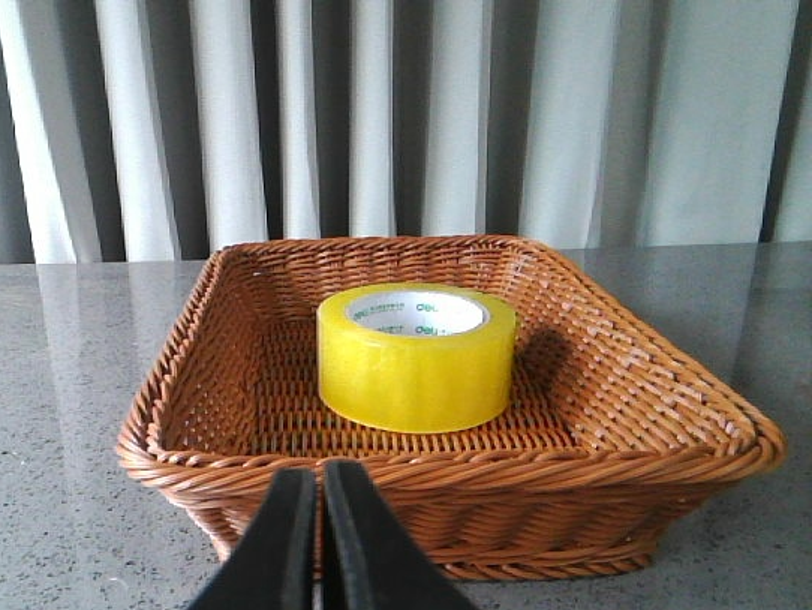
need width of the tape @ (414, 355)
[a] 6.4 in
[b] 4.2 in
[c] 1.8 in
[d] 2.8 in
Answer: b
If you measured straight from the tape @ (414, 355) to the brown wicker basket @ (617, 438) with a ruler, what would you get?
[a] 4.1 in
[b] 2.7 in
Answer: a
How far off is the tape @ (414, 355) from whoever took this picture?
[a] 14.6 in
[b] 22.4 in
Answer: a
